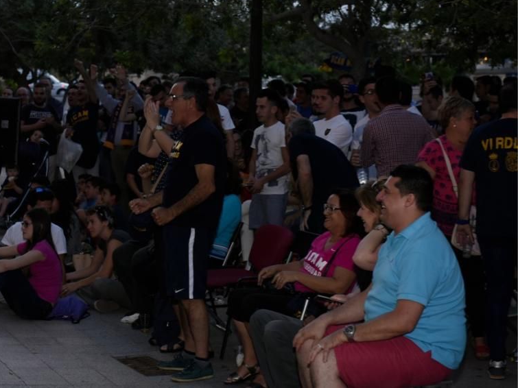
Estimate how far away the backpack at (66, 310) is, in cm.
925.8
